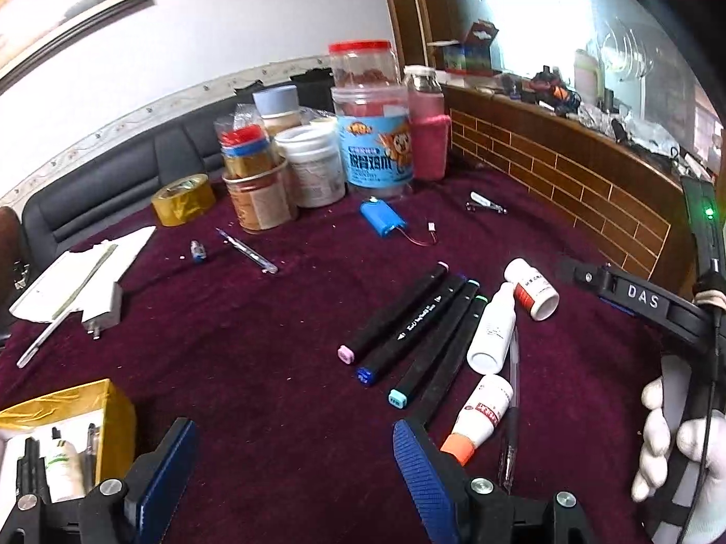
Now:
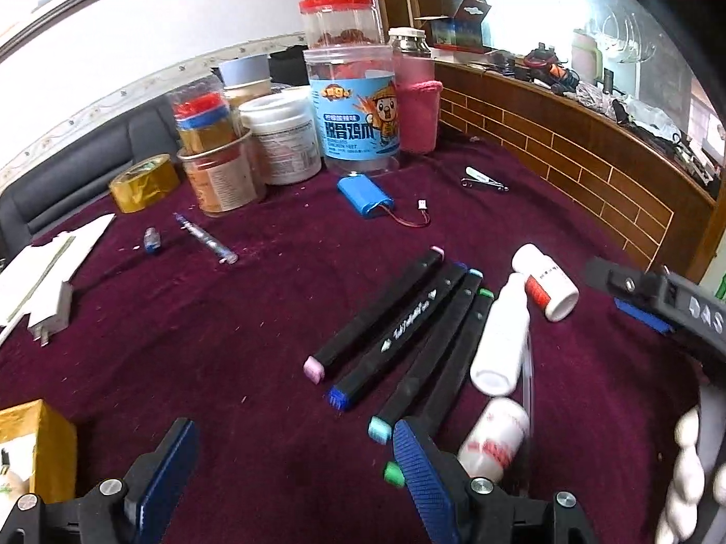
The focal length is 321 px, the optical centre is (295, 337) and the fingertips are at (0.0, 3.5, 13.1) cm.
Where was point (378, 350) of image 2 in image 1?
[395, 339]
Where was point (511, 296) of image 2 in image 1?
[501, 300]
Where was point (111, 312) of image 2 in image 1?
[162, 311]
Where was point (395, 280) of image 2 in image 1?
[408, 288]
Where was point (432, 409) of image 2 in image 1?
[435, 384]
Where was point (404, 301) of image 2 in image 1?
[415, 304]
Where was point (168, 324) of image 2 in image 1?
[218, 322]
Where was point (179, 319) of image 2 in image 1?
[227, 318]
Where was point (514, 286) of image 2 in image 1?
[505, 292]
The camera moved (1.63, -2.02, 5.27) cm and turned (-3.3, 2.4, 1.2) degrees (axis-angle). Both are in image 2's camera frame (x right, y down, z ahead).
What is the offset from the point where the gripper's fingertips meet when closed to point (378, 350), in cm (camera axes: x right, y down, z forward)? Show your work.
Match in image 1: (395, 339)
Lens distortion: small
Corrected for the turn = (395, 339) rotated by (3.3, -2.4, -1.2) degrees = (380, 319)
Disparity in y = 319 − 350 = -31 px
Pixels from centre = 319 − 337 = -18 px
Depth = (focal length × move down − pixels from centre × move ahead) ÷ disparity = (321 × (-2.02) − (-18) × 5.27) ÷ (-31) = (-648.42 − (-94.86)) ÷ (-31) = -553.56 ÷ (-31) = 17.9 cm
Right of the camera = (x − centre x) × depth ÷ focal length = (378 − 295) × 17.9 ÷ 321 = 4.6 cm
Down from the camera = (y − centre y) × depth ÷ focal length = (350 − 337) × 17.9 ÷ 321 = 0.7 cm
Offset = (right, down, depth) − fingertips = (4.6, 0.7, 17.9) − (0.0, 3.5, 13.1) = (4.6, -2.8, 4.8) cm
If I closed now, would that point be between the fingertips? no
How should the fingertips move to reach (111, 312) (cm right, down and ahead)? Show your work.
Match in image 1: (162, 311)
Lens distortion: too large to triangulate
Depth ≈ 27.4 cm
Right of the camera ≈ -17.9 cm
Down from the camera ≈ -2.5 cm
Offset = (right, down, depth) − fingertips = (-17.9, -2.5, 27.4) − (0.0, 3.5, 13.1) = (-17.9, -6.0, 14.3) cm
If I closed now, would that point be between the fingertips? no
